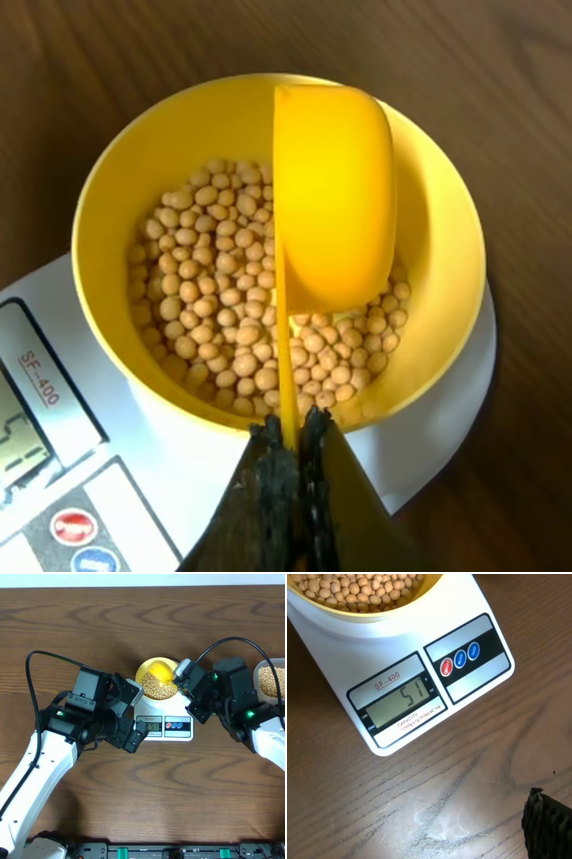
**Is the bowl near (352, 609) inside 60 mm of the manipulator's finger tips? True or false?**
False

